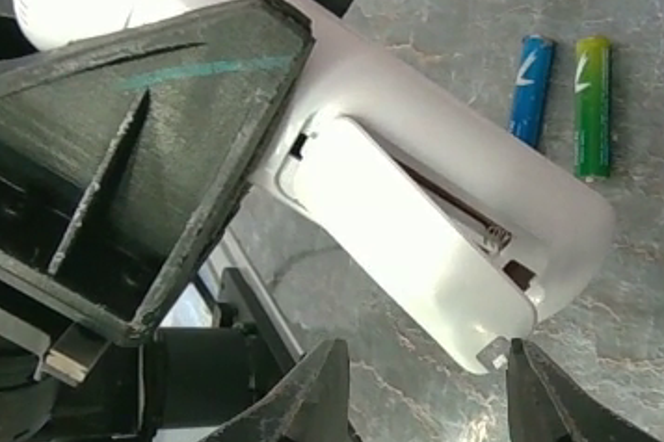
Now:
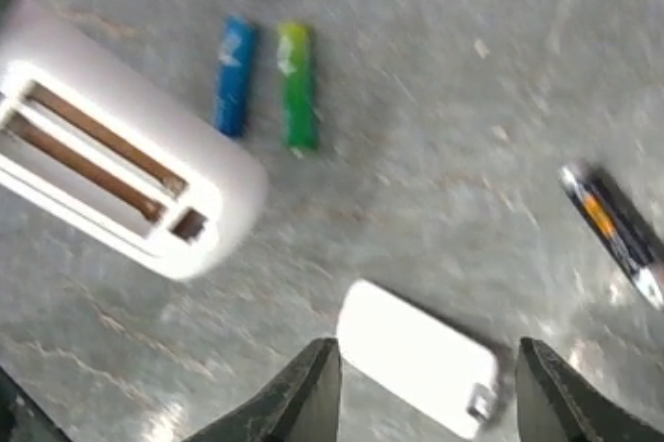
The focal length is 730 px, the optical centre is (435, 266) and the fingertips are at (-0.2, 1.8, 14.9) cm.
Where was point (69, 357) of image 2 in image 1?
[370, 370]
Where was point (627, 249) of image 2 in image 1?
out of view
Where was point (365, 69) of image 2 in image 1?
out of view
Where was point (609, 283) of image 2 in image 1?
out of view
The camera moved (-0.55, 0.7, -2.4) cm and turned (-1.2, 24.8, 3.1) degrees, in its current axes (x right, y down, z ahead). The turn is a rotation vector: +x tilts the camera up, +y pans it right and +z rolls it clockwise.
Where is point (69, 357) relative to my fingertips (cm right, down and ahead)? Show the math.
Match in image 1: (370, 370)
Lens distortion: too large to triangulate
Depth ≈ 33.0 cm
Right of the camera ≈ -16.7 cm
Down from the camera ≈ 4.2 cm
From the fingertips = (right, down, depth) − fingertips = (-16.7, 4.2, 33.0) − (-0.2, 1.8, 14.9) = (-16.5, 2.4, 18.1) cm
If I closed now, would that point be between the fingertips? no
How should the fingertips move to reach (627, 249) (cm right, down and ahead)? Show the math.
Match in image 1: out of view, so can't triangulate
Depth ≈ 17.7 cm
Right of the camera = (x − centre x) × depth ÷ focal length = (627 − 435) × 17.7 ÷ 730 = 4.7 cm
Down from the camera = (y − centre y) × depth ÷ focal length = (249 − 266) × 17.7 ÷ 730 = -0.4 cm
From the fingertips = (right, down, depth) − fingertips = (4.7, -0.4, 17.7) − (-0.2, 1.8, 14.9) = (4.9, -2.2, 2.8) cm
If I closed now, would that point be between the fingertips? no
